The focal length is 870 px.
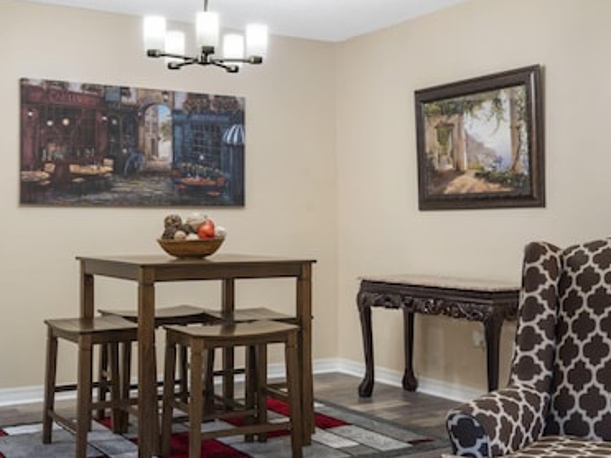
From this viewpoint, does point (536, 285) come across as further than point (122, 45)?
No

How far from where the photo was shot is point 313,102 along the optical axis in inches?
236

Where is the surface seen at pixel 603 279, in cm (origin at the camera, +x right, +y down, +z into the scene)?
(89, 15, 260)

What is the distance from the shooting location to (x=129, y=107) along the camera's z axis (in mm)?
5249

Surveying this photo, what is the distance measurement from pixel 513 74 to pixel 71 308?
2840mm

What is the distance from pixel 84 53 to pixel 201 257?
6.20 feet

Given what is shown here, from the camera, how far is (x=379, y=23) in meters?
5.54

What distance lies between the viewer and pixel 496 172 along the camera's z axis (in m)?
4.79

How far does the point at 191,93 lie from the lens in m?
5.47

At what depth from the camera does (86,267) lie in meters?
4.04

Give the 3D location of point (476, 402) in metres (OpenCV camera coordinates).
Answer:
(0.44, 0.45, 2.25)

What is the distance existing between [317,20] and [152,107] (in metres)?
1.17

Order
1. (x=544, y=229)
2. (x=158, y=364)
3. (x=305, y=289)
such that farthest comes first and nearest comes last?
(x=158, y=364)
(x=544, y=229)
(x=305, y=289)

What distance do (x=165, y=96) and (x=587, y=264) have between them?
3351 mm

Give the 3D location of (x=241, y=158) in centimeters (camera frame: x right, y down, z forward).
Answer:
(-42, -46, 568)

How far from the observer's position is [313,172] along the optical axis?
19.7 feet

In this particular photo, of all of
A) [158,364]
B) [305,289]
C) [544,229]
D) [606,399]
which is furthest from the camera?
[158,364]

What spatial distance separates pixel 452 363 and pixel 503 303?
94 centimetres

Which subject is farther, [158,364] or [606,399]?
[158,364]

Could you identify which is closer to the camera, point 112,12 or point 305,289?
point 305,289

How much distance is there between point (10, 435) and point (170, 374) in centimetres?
101

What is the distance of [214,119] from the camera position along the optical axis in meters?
5.56

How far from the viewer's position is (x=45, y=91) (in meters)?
4.99
